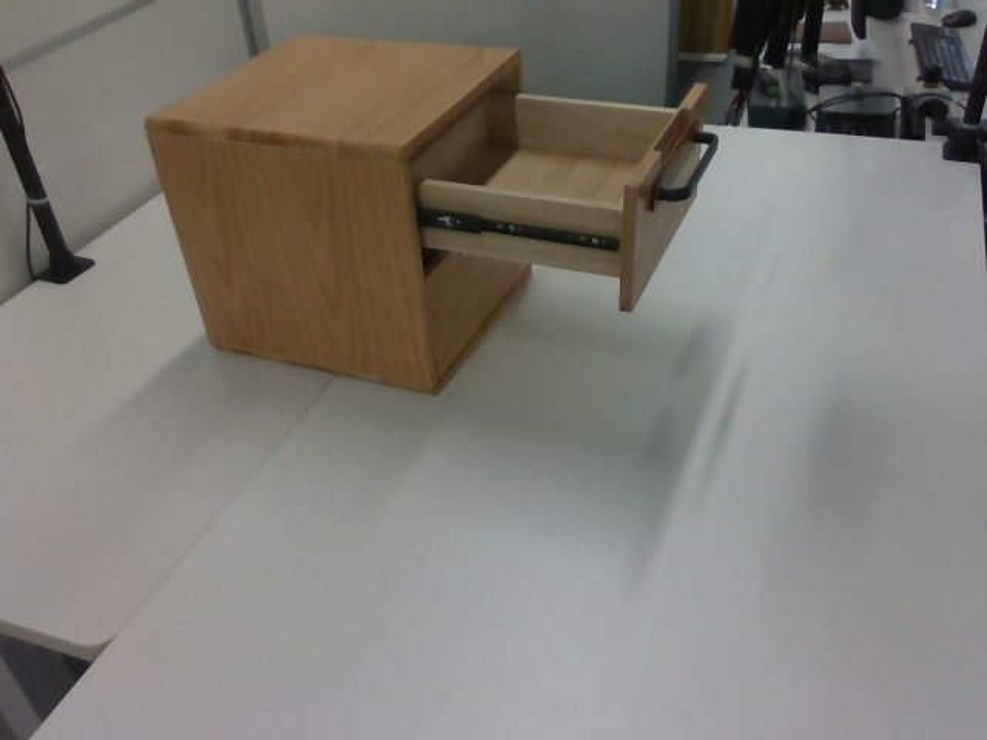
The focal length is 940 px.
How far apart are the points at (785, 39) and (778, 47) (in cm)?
1.1
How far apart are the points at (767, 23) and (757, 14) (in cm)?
3.5
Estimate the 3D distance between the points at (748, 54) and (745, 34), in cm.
2.8
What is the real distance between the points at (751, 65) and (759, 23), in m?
0.049
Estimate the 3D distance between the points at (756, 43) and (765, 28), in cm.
2.4
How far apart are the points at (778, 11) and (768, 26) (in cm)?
1.7
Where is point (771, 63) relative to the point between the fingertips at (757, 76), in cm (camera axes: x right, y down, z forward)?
2.3, -2.2, 2.9
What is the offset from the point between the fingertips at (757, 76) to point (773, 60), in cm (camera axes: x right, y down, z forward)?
2.4, -2.5, 2.7
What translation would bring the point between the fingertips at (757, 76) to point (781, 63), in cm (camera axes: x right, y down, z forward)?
3.1, -2.1, 2.4
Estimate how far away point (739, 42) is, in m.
0.908
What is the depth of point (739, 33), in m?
0.913
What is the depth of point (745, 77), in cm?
93.7
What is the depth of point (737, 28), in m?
0.905
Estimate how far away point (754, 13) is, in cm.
88.6
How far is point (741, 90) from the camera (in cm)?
95.3
